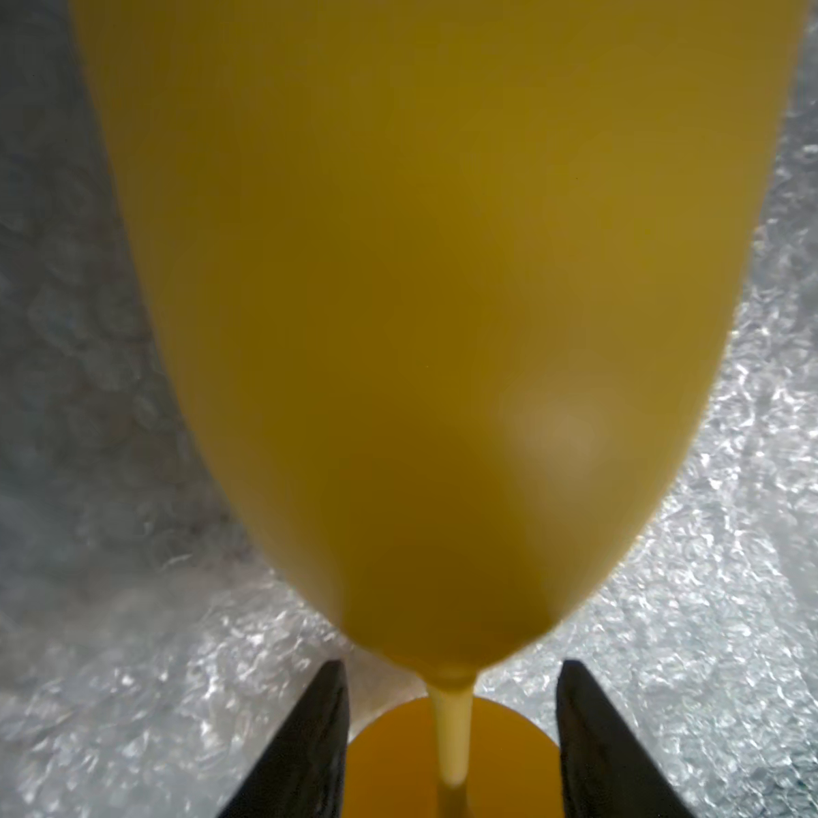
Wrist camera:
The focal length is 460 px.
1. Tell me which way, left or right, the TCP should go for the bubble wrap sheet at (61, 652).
The bubble wrap sheet at (61, 652)? left.
